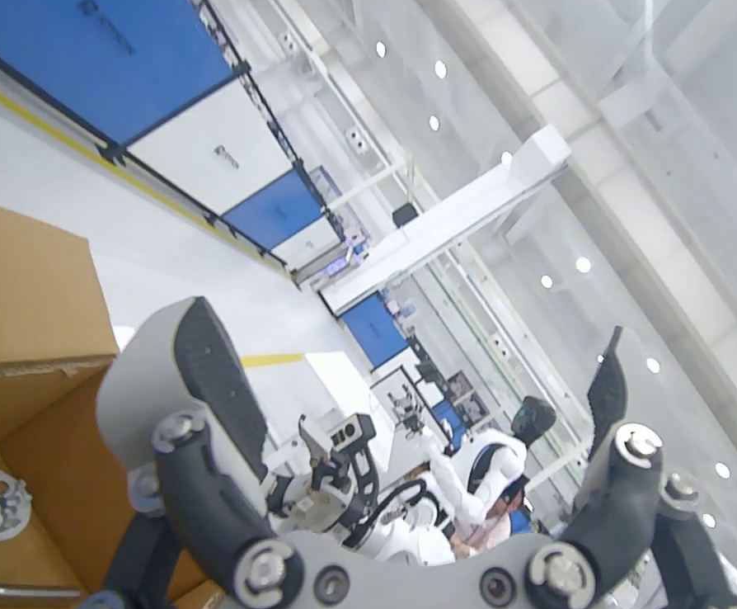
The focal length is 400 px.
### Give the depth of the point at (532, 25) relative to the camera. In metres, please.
about 4.51 m

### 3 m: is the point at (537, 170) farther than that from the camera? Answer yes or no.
yes

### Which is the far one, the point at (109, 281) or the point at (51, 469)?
the point at (109, 281)

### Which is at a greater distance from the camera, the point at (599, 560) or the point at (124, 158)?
the point at (124, 158)

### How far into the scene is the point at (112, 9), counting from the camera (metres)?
about 1.94 m

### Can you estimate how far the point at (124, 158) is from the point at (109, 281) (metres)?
about 1.20 m

